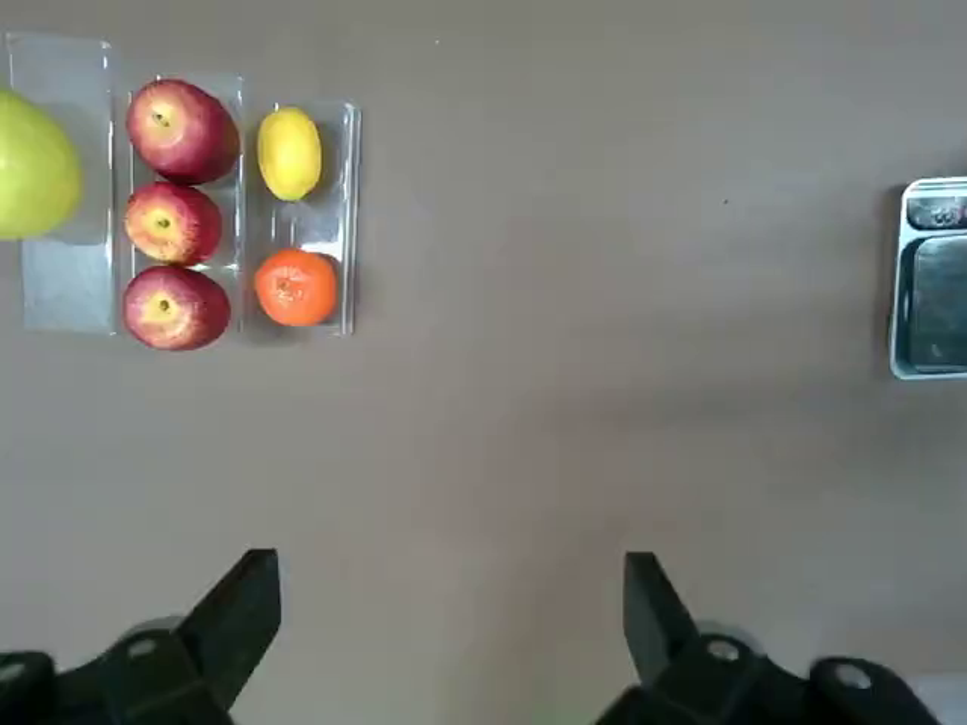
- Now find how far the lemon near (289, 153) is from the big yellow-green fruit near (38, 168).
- Looks like 19.1 centimeters.
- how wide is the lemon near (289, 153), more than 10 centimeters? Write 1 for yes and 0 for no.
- 0
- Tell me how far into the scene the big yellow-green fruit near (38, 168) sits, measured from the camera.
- The depth is 40.7 centimeters.
